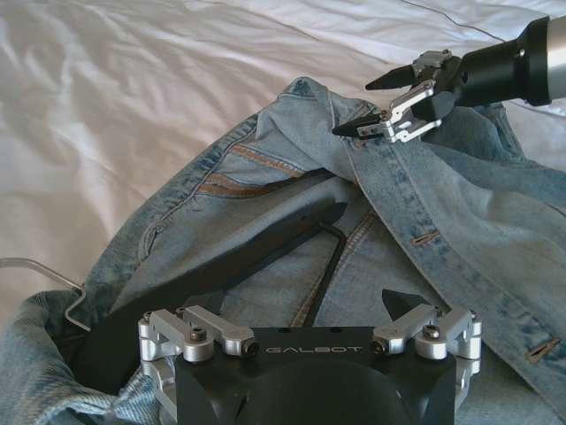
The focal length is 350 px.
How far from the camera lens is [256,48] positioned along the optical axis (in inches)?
28.22

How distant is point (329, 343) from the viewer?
0.447 ft

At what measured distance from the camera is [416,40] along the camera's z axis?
28.74 inches

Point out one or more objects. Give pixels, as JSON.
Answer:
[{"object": "black clothes hanger", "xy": [265, 257]}]

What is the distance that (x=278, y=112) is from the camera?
1.284 ft

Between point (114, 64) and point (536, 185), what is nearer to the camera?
point (536, 185)

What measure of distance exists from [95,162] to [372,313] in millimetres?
351

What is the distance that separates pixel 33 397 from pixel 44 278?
18.8 cm

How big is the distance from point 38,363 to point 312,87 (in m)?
0.344

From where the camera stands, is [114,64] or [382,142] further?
[114,64]

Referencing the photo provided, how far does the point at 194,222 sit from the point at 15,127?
11.80 inches

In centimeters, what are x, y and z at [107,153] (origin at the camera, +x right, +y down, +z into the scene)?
(-21.5, -7.6, 41.9)

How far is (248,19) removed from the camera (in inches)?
32.91

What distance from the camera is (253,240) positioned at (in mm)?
312

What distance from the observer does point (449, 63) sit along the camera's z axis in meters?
0.339

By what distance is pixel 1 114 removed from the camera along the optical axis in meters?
0.448

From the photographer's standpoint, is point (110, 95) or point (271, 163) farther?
point (110, 95)

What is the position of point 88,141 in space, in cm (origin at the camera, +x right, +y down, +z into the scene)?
(-24.5, -9.4, 43.1)
